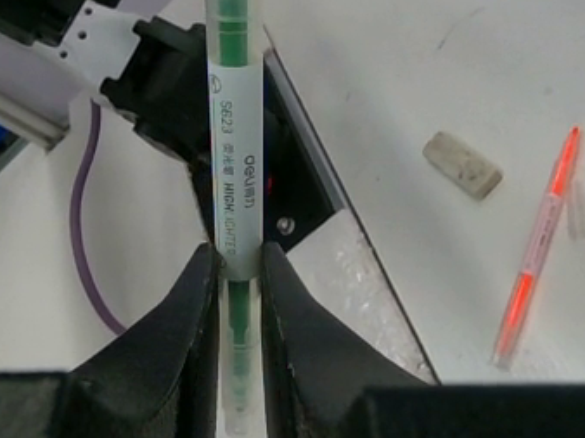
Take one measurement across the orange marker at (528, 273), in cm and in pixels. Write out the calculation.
Real size: about 14.2 cm
Edges: (498, 365), (577, 129)
Size in the image = sqrt((577 - 498)^2 + (365 - 129)^2) = 249 px
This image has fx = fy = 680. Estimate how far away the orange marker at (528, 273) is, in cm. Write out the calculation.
Depth = focal length * real size / size in the image = 680 * 14.2 / 249 = 38.8 cm
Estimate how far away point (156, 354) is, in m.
0.09
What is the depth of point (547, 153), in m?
0.40
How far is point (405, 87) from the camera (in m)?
0.50
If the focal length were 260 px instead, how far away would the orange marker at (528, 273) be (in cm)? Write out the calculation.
Depth = focal length * real size / size in the image = 260 * 14.2 / 249 = 14.8 cm
